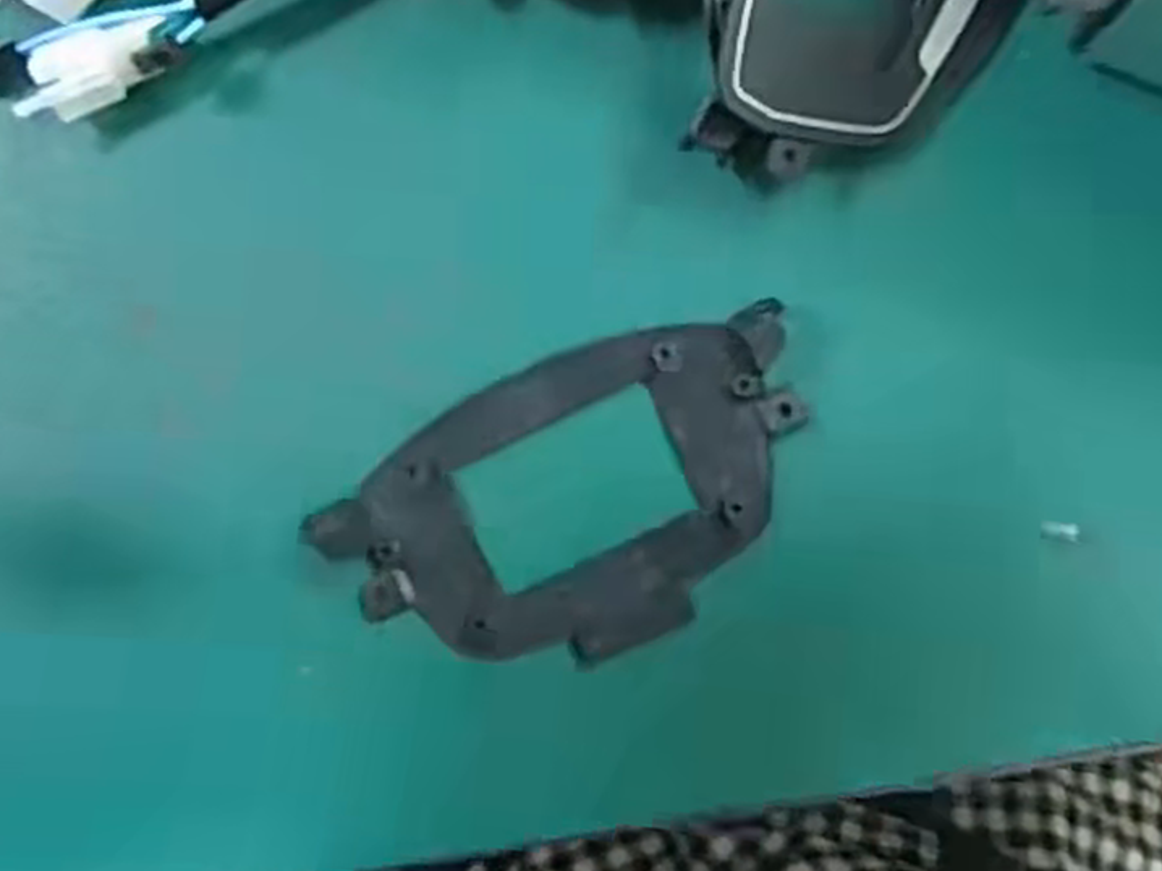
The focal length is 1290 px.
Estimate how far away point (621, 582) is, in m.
0.307
